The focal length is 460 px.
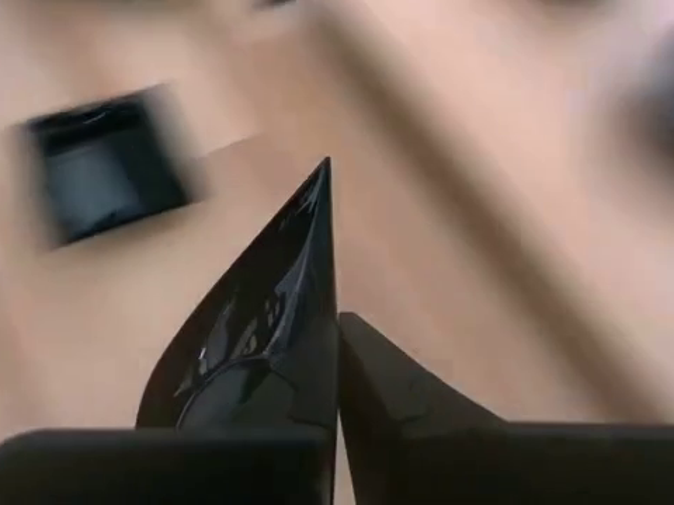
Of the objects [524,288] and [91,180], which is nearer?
[91,180]

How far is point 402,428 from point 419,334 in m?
0.14

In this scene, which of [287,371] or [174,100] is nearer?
[287,371]

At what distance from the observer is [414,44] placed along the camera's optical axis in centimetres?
20.2

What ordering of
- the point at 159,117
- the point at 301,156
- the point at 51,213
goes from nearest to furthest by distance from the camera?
the point at 51,213 → the point at 159,117 → the point at 301,156

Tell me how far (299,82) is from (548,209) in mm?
134

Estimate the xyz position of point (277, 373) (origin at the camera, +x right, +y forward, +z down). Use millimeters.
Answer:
(-10, 73, 20)

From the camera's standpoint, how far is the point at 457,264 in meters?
0.22

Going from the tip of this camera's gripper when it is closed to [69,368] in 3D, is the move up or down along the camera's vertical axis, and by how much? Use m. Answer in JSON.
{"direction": "down", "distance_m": 0.025}

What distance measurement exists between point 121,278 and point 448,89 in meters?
0.16

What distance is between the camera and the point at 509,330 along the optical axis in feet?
0.70

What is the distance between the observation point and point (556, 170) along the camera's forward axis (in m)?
0.19

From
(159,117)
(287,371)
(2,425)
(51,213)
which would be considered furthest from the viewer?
(159,117)

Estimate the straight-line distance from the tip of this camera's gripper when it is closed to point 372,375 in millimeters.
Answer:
35

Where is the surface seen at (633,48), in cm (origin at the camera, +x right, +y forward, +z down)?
(14.1, 23.2, -9.7)

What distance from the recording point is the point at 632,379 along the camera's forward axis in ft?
0.57

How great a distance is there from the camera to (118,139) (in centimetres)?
18.8

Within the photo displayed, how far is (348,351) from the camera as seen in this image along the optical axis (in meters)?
0.09

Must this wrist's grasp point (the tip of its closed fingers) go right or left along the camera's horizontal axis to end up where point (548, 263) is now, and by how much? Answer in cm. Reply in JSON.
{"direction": "right", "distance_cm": 8.0}

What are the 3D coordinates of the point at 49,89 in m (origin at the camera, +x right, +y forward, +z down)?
(-0.135, 0.202, -0.077)

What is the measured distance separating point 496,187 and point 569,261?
38mm

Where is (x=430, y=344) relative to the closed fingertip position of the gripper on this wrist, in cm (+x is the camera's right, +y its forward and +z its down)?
(4.0, 9.2, 2.0)

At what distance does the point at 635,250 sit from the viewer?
18.8cm

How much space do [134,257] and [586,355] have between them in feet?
0.67

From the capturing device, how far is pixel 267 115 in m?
0.23

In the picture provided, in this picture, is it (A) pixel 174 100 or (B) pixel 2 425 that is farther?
(A) pixel 174 100

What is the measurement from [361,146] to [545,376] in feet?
0.45
